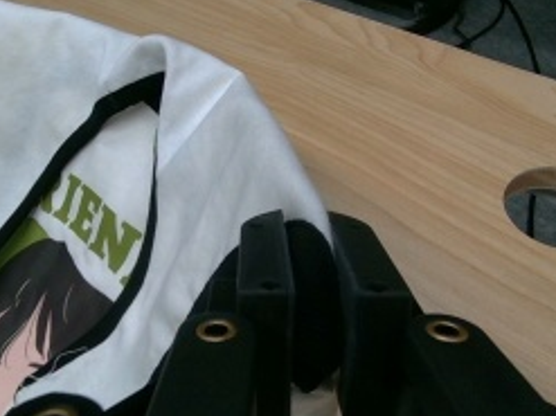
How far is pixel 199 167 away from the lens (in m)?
0.177

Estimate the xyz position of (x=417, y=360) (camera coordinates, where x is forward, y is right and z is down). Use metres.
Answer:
(0.067, 0.019, 0.021)

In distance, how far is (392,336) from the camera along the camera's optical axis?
0.076 m

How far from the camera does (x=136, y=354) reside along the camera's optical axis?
0.648 feet

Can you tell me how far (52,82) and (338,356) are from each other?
0.698ft

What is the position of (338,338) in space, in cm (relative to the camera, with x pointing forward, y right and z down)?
(8.5, 1.1, 2.3)

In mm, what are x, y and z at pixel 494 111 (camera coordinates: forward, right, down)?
(284, 122, -55)

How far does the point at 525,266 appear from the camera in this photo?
22.1 centimetres

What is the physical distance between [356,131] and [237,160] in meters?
0.146

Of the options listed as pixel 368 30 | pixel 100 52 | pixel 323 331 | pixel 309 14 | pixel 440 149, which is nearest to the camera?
pixel 323 331

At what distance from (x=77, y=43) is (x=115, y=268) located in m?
0.109

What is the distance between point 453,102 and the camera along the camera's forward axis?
29.2cm

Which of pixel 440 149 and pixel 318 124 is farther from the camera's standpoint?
pixel 318 124

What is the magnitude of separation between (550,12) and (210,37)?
149.8 centimetres

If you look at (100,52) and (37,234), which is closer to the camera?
(100,52)

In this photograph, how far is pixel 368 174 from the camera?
0.267m

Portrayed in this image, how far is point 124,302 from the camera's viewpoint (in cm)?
21.5

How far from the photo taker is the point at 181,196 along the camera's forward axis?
18.4cm

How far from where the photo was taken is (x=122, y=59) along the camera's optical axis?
21.8 centimetres

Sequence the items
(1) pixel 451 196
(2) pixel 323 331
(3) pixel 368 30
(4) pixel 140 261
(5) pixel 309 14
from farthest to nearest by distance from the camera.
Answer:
1. (5) pixel 309 14
2. (3) pixel 368 30
3. (1) pixel 451 196
4. (4) pixel 140 261
5. (2) pixel 323 331

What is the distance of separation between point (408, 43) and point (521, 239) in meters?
0.164

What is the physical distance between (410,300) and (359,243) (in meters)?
0.020

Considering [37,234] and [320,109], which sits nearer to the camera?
[37,234]
